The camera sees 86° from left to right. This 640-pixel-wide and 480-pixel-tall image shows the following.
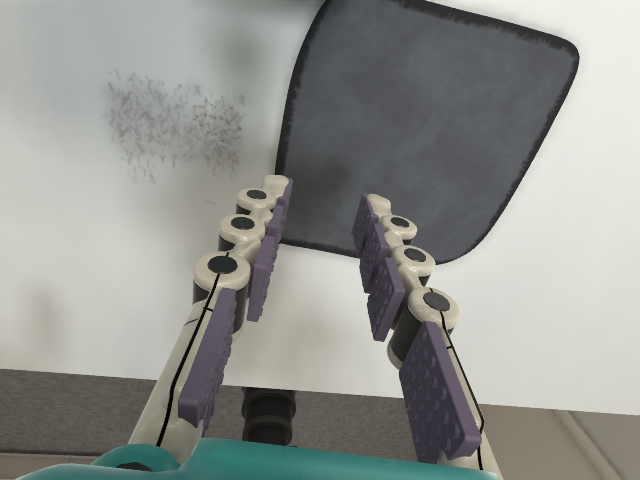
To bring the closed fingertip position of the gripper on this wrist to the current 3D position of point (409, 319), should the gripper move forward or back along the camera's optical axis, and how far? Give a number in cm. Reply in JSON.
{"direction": "back", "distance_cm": 5.2}

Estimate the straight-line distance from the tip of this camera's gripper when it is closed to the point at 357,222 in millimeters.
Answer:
20

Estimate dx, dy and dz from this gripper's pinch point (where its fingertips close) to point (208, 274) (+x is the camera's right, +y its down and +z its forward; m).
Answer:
(-0.030, 0.015, -0.062)

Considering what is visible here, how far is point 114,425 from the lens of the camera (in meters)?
1.719

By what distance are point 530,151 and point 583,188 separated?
6.3 centimetres

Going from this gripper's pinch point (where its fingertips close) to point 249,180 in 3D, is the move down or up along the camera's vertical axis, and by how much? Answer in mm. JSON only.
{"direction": "up", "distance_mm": 36}

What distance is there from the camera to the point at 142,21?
0.643 ft

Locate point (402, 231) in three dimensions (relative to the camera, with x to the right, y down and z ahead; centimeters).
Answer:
(3.2, -0.3, 13.4)

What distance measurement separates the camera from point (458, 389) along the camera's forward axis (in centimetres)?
7.4

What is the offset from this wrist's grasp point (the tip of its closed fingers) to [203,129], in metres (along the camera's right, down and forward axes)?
(-0.077, -0.066, 0.076)

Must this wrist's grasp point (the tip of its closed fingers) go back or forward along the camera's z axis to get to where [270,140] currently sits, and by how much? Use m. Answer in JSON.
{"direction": "forward", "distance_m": 0.082}

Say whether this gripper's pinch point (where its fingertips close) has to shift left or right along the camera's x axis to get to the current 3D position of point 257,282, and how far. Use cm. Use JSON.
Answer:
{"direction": "left", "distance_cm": 2.0}

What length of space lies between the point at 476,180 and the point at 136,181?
242mm

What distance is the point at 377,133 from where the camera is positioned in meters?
0.233

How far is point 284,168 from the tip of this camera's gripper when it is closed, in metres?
0.101

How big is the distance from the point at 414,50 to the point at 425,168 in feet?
0.250

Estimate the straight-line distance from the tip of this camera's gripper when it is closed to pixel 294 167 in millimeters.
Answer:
101

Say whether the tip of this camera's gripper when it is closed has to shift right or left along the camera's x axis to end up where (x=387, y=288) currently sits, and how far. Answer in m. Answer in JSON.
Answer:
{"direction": "right", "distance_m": 0.019}

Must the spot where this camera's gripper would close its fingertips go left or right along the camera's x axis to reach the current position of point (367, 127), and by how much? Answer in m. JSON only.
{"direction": "right", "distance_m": 0.030}

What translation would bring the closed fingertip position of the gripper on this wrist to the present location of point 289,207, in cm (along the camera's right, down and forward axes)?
(-2.4, -1.8, 10.2)
